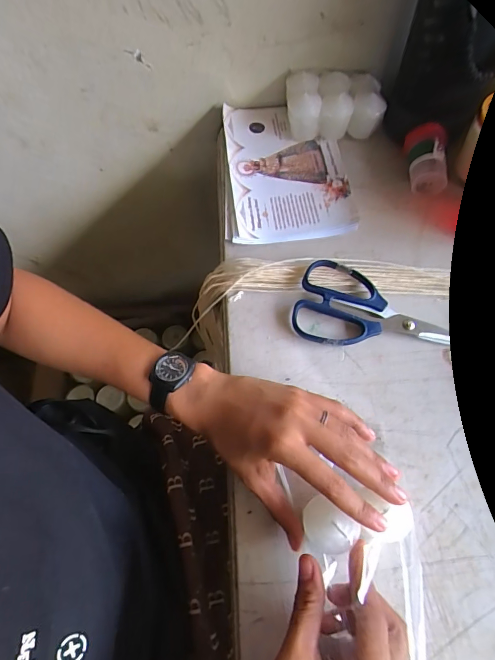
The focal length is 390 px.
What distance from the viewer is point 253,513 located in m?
0.32

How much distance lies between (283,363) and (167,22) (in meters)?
0.41

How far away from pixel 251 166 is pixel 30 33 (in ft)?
0.93

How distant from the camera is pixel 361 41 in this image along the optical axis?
18.96 inches

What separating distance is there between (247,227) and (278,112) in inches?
8.08

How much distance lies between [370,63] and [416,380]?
1.351ft

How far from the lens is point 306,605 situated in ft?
0.81

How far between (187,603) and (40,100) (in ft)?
1.96

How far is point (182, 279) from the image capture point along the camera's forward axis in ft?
2.83

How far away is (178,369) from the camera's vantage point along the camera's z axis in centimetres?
32.2

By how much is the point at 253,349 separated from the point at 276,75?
378mm

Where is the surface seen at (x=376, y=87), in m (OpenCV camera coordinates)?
(0.164, -0.308, 0.500)

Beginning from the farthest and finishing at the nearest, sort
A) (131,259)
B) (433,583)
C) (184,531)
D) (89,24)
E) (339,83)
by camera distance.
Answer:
(131,259) > (339,83) > (89,24) > (184,531) > (433,583)

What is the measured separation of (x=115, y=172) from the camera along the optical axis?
61.6 centimetres

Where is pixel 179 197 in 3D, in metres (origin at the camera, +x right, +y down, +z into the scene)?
(-0.118, -0.232, 0.688)

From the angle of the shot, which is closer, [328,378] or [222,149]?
[328,378]

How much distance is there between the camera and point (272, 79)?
0.52 meters

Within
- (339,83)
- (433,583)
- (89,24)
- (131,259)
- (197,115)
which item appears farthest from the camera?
(131,259)

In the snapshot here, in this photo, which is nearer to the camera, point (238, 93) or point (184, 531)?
point (184, 531)

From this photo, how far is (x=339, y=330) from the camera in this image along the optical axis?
0.39m

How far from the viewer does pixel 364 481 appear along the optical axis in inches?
10.70

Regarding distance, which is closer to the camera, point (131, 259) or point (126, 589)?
point (126, 589)

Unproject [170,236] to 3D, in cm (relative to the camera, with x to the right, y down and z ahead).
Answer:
(-15.2, -18.3, 77.3)
